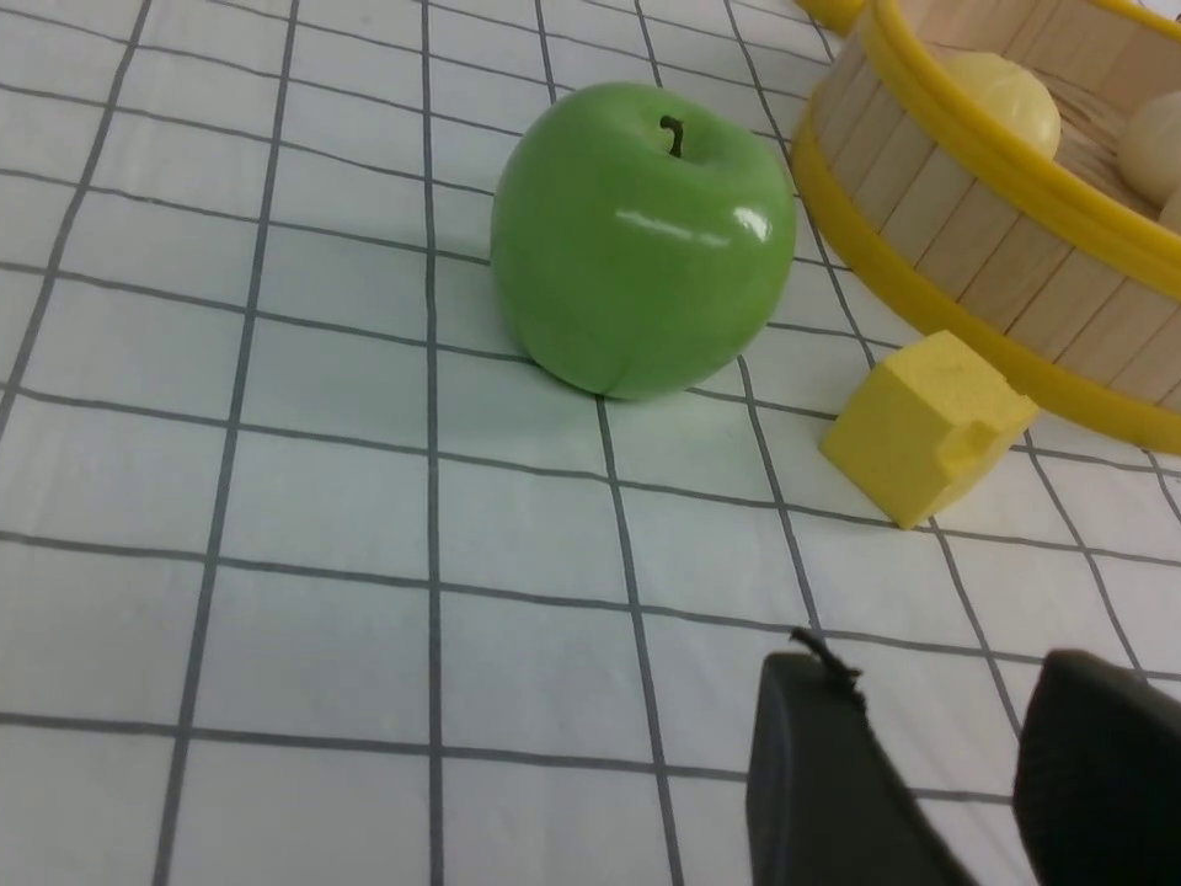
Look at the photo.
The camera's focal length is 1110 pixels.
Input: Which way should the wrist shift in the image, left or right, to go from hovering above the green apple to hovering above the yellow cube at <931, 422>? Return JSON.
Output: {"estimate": "right"}
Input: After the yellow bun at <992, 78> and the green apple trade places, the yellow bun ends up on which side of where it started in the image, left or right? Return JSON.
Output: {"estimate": "left"}
